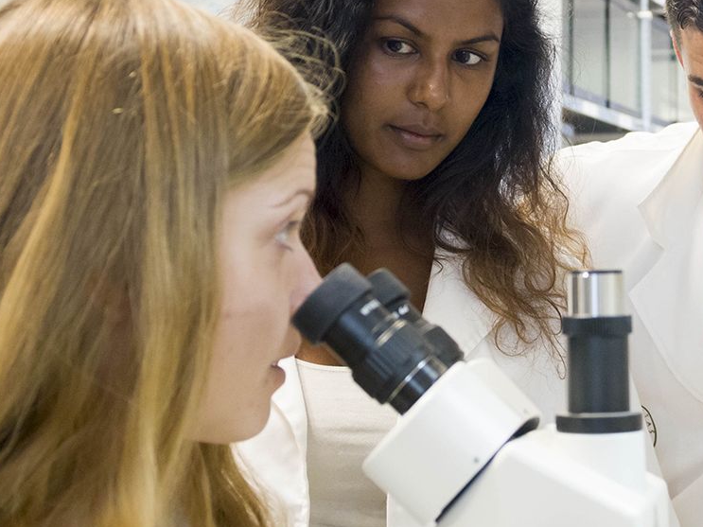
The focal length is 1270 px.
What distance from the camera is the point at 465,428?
0.65 m

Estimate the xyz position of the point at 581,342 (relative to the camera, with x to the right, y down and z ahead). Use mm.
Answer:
(120, 42, 654)

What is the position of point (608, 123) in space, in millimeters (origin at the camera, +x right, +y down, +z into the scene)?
(695, -379, 3371)

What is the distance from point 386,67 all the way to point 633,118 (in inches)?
90.2

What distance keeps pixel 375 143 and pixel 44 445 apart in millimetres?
623

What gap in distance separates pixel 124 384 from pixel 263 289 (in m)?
0.11

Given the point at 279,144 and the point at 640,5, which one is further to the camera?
the point at 640,5

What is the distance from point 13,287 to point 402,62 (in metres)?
0.66

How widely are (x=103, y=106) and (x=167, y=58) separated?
0.06m

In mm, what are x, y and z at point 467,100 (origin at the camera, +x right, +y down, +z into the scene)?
(123, -172, 1330)

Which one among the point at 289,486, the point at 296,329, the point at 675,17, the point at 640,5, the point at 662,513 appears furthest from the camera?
the point at 640,5

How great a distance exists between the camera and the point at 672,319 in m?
1.52

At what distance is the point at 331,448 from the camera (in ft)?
4.08

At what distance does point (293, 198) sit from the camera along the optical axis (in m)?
0.87

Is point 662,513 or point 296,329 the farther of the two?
point 296,329

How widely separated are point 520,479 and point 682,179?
107 centimetres

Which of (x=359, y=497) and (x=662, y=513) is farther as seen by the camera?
(x=359, y=497)

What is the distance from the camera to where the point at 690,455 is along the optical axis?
150 cm

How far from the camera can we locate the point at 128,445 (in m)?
0.82

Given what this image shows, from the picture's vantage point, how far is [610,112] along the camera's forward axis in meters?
3.35

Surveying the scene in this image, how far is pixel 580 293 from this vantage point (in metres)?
0.65

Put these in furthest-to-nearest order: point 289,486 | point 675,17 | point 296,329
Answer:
point 675,17
point 289,486
point 296,329

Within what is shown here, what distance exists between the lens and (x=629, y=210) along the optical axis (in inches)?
63.7
